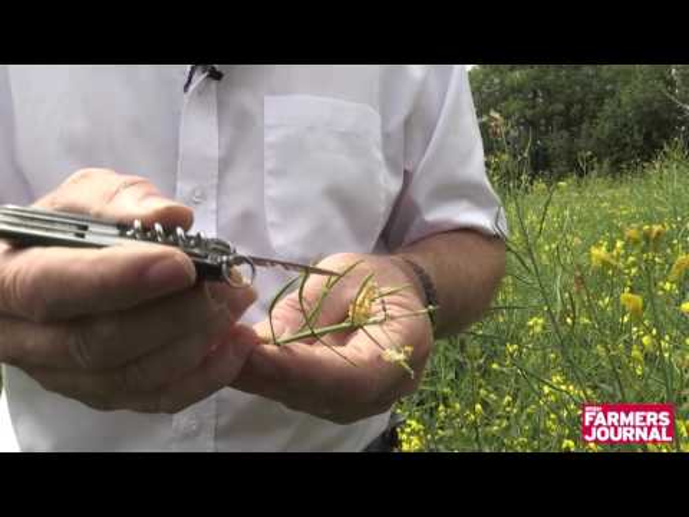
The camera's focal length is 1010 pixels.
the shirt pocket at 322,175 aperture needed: 106 mm
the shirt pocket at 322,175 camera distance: 890 mm
